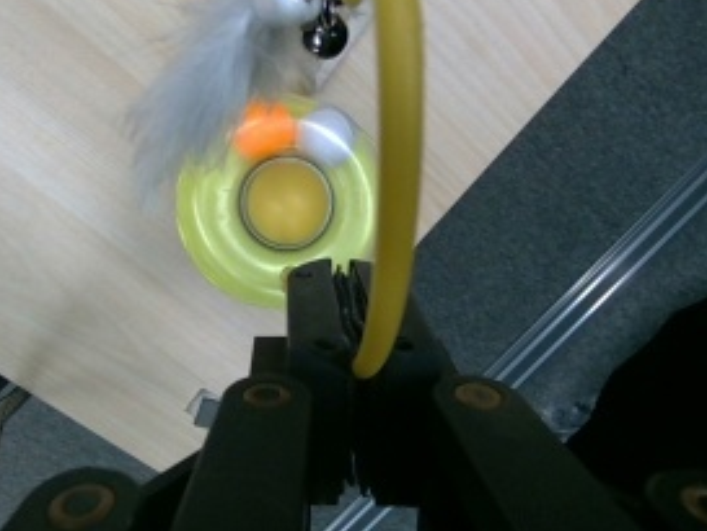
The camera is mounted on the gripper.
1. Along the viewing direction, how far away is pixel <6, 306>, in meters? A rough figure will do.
around 0.31 m
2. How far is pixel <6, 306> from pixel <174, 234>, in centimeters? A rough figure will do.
around 11 cm
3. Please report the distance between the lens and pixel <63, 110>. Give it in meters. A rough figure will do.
around 0.29 m
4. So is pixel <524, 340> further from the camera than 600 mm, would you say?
yes
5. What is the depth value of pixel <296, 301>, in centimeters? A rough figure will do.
around 10 cm
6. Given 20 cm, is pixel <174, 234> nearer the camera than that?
no
